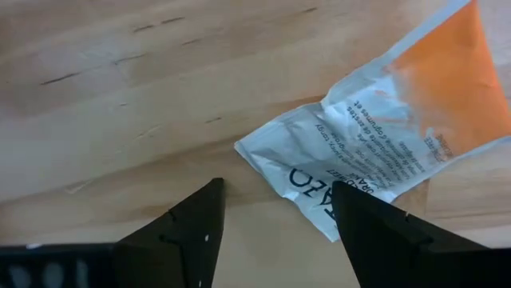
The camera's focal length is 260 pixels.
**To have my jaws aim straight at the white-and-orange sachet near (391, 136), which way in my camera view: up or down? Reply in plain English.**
Move the hand up.

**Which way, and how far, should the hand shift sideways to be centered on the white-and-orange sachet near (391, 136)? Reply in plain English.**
Close to 3.3 centimeters to the right.

